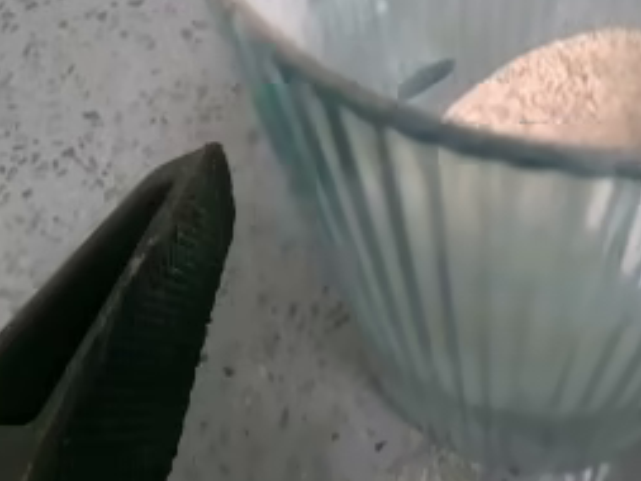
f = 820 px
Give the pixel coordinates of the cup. (606, 241)
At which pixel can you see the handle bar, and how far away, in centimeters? can't see any handle bar
